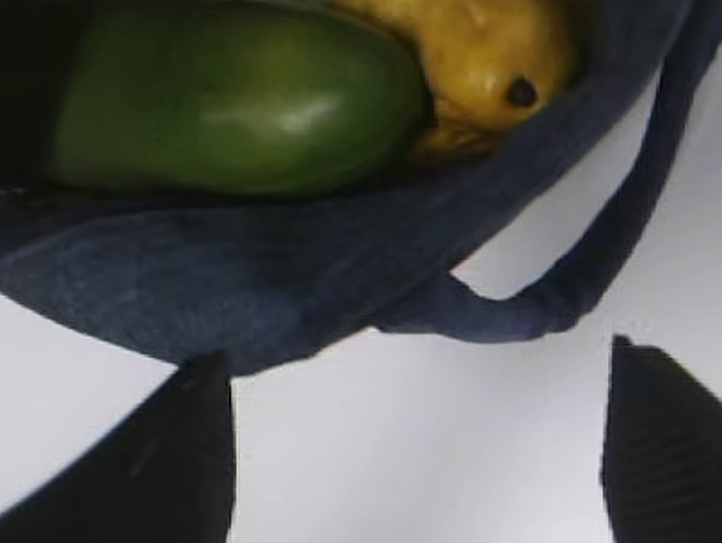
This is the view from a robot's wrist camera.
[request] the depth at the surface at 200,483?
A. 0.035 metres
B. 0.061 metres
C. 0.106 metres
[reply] C
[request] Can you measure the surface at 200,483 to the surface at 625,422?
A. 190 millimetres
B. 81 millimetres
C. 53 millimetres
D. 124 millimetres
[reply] C
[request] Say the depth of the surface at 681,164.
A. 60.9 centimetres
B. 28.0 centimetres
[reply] B
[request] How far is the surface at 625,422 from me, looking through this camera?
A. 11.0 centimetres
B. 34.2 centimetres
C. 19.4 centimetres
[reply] A
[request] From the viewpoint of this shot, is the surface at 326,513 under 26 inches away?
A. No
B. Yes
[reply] B
